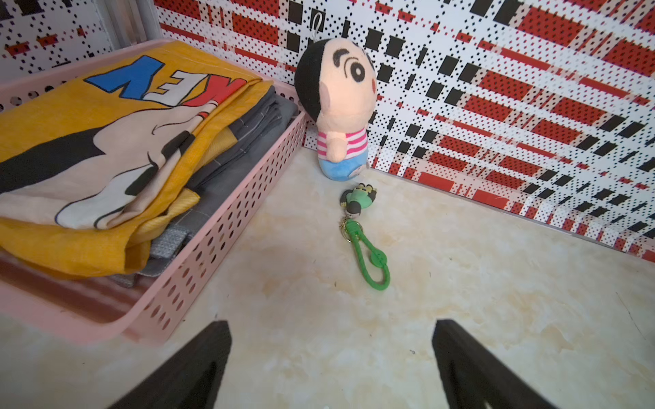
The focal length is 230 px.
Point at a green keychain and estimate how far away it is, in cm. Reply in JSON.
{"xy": [358, 198], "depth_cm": 32.7}
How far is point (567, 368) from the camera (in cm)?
26.5
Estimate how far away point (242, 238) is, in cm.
27.0
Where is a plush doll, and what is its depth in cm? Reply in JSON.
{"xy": [335, 73], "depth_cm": 25.4}
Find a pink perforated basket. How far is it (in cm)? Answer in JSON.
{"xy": [83, 322], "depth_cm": 12.4}
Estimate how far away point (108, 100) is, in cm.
24.3
